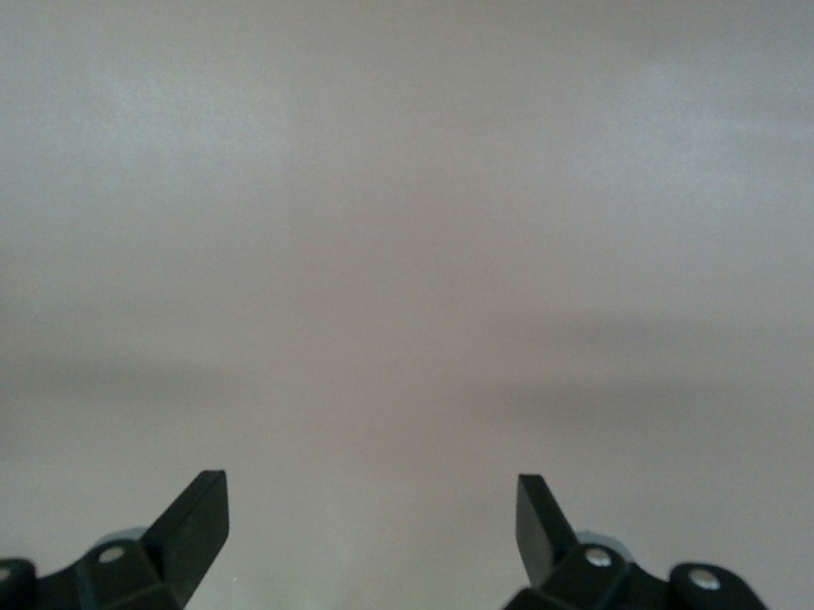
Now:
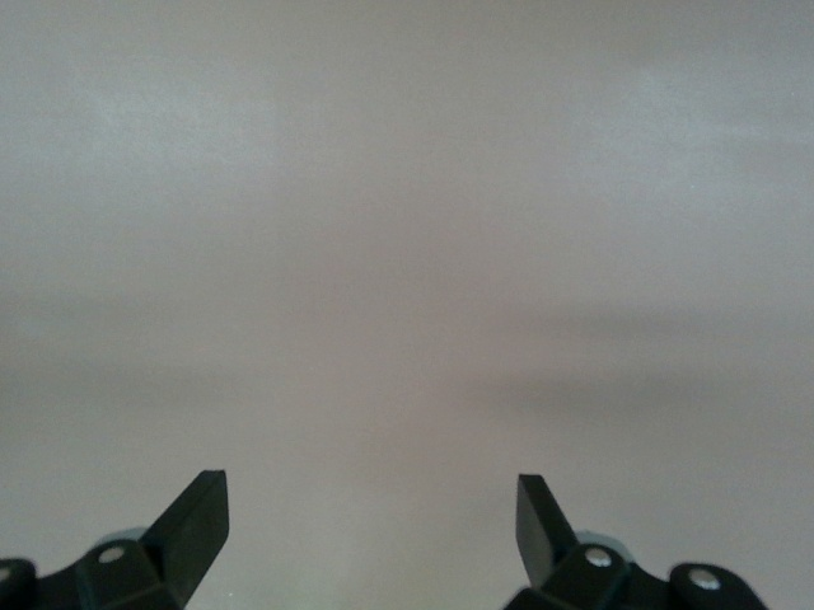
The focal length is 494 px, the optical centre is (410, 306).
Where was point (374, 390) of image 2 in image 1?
[381, 377]
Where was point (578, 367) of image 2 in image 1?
[583, 357]
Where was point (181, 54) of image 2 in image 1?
[197, 41]
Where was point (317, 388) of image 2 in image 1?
[325, 374]
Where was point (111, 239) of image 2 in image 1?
[124, 223]
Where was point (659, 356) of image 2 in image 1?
[663, 347]
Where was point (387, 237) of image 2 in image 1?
[397, 225]
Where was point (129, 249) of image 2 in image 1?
[141, 234]
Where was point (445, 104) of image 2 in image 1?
[457, 95]
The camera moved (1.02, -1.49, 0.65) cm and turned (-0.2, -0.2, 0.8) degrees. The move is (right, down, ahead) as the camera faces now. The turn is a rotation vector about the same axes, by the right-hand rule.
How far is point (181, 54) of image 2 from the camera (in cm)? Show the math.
In image 1: (197, 41)
Lens distortion: small
Without the rotation = (197, 41) rotated by (0.2, 0.2, -0.8) degrees = (195, 42)
Parallax in x = 195 - 181 = 14 px
Pixels from centre = 195 - 410 = -215 px
Depth = (focal length * move right - pixels from centre * move ahead) / parallax = (494 * 1.02 - (-215) * 0.65) / 14 = (503.88 - (-139.75)) / 14 = 643.63 / 14 = 46.0 cm
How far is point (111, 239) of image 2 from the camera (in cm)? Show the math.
In image 1: (124, 223)
Lens distortion: small
Without the rotation = (124, 223) rotated by (0.2, 0.2, -0.8) degrees = (125, 225)
Parallax in x = 125 - 111 = 14 px
Pixels from centre = 125 - 410 = -285 px
Depth = (focal length * move right - pixels from centre * move ahead) / parallax = (494 * 1.02 - (-285) * 0.65) / 14 = (503.88 - (-185.25)) / 14 = 689.13 / 14 = 49.2 cm
